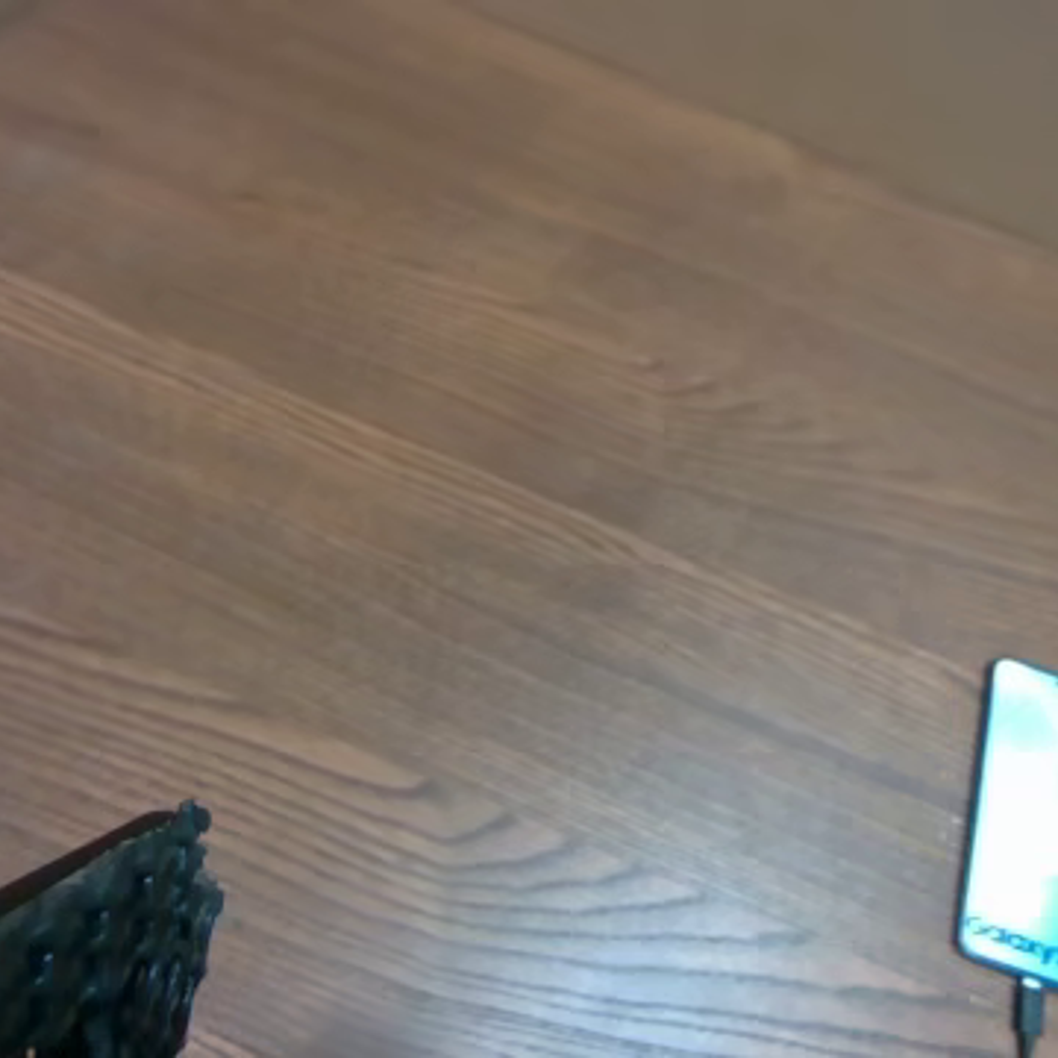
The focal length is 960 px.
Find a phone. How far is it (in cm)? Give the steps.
Position in the image: (1047, 803)
Endpoints: (1036, 978), (1046, 670)
Apparent span = √((1046 − 1036)² + (978 − 670)²) = 308 px
Real span ≈ 15.6 cm
Depth = focal length × real span / apparent span = 960 × 15.6 / 308 = 48.6 cm
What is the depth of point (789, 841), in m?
0.447
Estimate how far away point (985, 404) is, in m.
0.621
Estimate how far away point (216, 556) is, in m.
0.459
